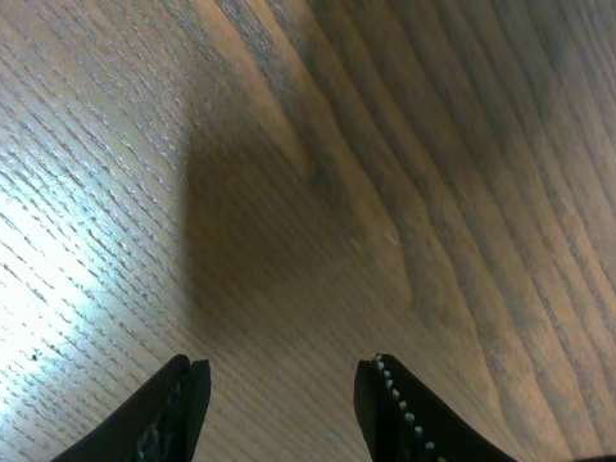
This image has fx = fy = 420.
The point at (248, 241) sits 13 cm from the camera.
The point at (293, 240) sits 13 cm from the camera.
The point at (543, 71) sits 14 cm from the camera.
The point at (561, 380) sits 18 cm from the camera.
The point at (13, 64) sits 10 cm from the camera.
